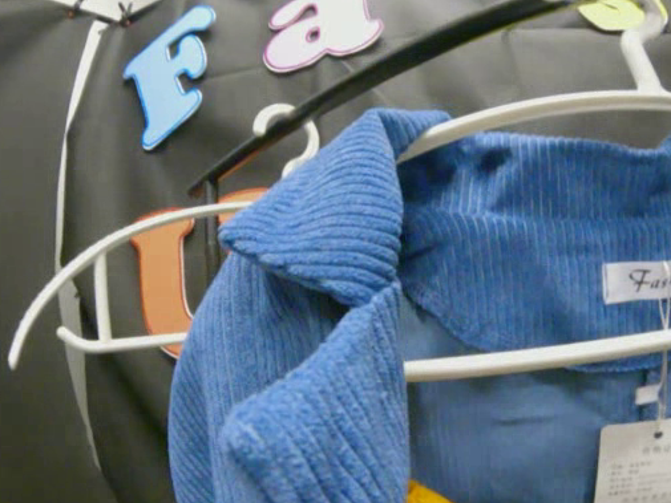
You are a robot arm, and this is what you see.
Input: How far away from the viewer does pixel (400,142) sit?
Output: 5.2 in
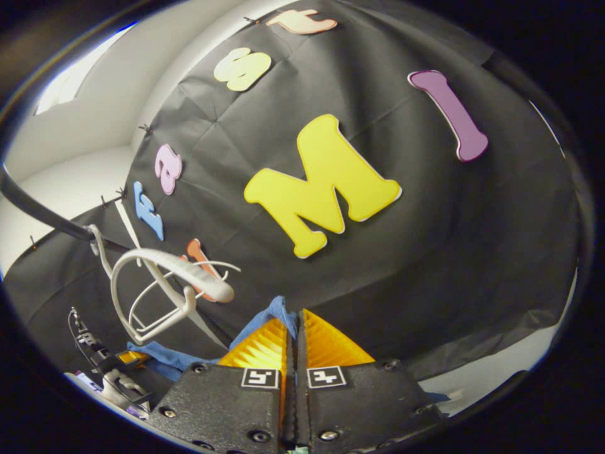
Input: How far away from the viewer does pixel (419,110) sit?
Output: 12.5 in
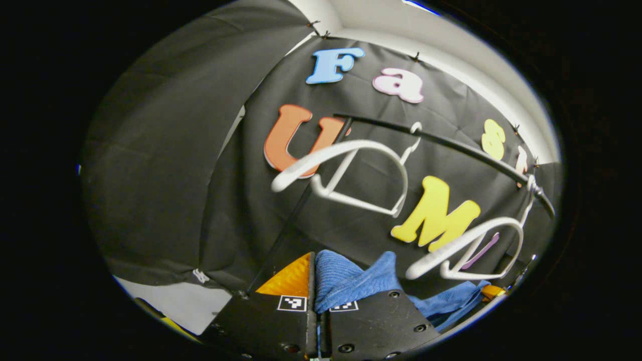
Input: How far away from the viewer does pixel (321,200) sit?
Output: 20.3 in
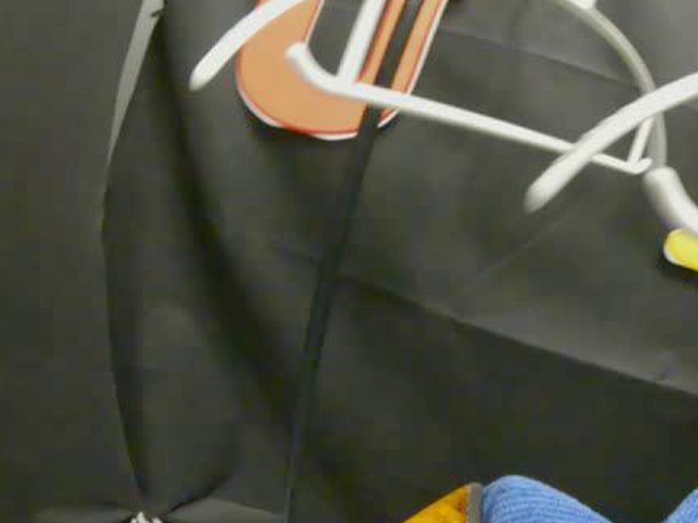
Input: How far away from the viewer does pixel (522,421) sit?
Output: 22.3 in
